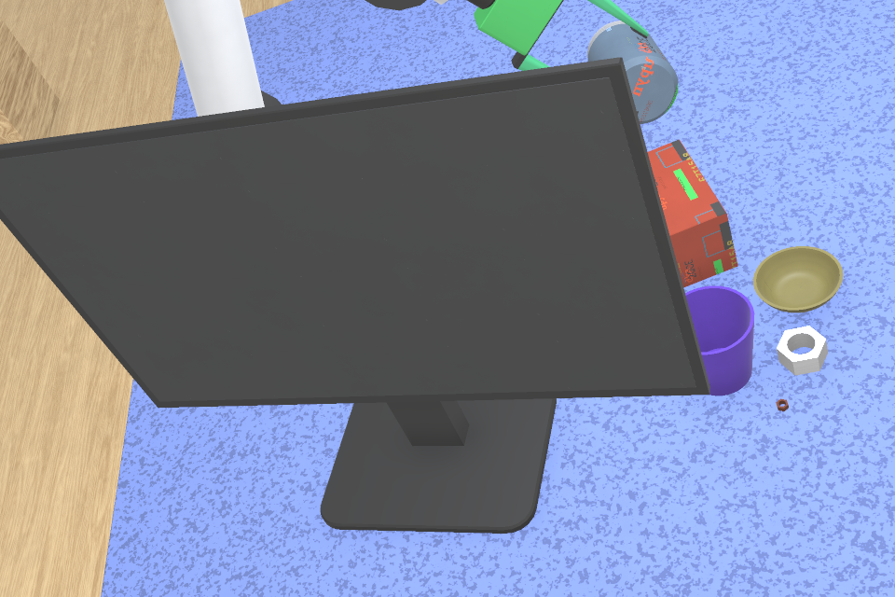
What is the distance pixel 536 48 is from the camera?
1.523 m

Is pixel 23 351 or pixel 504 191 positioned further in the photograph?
pixel 23 351

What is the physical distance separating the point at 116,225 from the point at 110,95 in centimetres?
294.7

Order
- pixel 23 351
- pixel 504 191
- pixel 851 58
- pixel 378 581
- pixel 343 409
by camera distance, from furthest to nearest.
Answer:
pixel 23 351 → pixel 851 58 → pixel 343 409 → pixel 378 581 → pixel 504 191

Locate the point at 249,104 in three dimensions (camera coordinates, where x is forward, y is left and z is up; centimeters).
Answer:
(128.4, 22.6, 22.1)

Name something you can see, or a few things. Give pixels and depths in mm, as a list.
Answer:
- monitor (380, 273): 904 mm
- cup (720, 330): 1063 mm

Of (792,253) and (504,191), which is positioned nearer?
(504,191)

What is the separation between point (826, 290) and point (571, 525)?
1.108 feet

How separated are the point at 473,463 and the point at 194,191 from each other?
38.1 cm

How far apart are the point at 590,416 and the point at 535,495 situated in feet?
0.333

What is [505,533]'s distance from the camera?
1018 mm

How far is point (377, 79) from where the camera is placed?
5.247ft

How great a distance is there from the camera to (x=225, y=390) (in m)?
1.089

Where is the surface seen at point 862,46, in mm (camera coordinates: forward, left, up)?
(1308, -483, 293)

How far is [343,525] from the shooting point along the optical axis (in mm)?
1076

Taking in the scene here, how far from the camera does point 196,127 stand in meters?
0.823

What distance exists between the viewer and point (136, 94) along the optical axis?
11.935ft

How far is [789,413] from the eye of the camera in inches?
39.68
